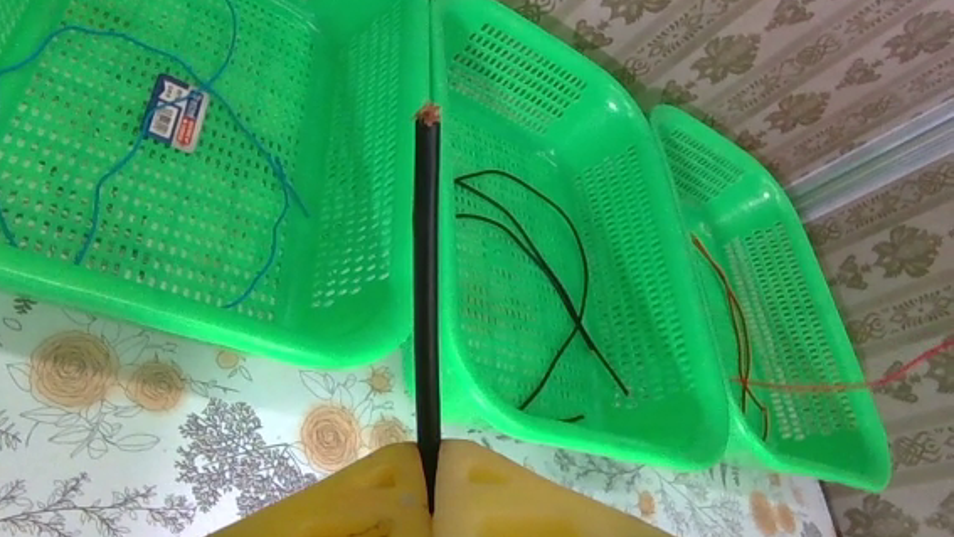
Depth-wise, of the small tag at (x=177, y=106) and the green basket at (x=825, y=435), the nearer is the small tag.
